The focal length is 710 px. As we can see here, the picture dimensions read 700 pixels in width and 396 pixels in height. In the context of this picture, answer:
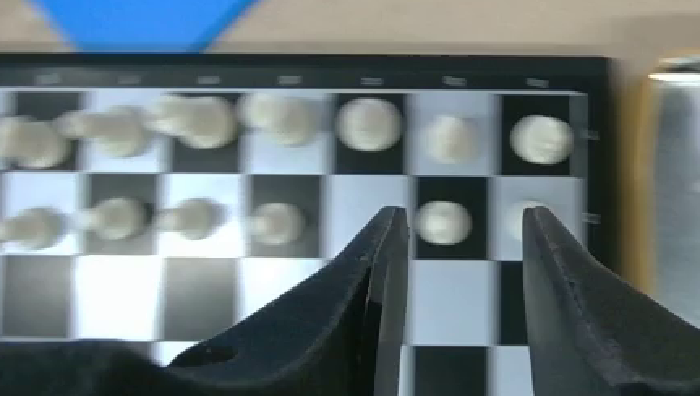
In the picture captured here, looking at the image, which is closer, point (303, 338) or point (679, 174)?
point (303, 338)

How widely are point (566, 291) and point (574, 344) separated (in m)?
0.018

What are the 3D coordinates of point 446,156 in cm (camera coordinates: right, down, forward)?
(3.7, -1.6, 26.2)

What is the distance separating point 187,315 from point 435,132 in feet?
0.379

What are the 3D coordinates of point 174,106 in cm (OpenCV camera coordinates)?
(-6.3, -3.4, 27.3)

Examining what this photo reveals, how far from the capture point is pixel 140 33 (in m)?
0.301

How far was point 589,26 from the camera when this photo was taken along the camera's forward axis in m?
0.272

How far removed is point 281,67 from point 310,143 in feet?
0.105

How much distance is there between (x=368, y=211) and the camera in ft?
0.883

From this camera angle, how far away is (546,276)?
0.337 feet

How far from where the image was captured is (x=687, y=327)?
0.080 m

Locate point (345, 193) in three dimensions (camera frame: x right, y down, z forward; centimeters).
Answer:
(0.0, -0.2, 27.1)

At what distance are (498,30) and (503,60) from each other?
0.074 ft

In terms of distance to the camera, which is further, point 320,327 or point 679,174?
point 679,174

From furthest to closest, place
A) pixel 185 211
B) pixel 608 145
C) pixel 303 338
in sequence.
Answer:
1. pixel 185 211
2. pixel 608 145
3. pixel 303 338

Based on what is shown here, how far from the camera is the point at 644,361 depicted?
0.069 metres

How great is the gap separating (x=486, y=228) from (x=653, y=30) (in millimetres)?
107

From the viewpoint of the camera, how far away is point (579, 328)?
0.081 meters

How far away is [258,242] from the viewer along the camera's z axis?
10.88 inches

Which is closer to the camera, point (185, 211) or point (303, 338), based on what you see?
point (303, 338)

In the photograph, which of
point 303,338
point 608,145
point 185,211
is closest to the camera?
point 303,338

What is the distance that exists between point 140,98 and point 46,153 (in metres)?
0.039

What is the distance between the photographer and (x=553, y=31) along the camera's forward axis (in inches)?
10.79
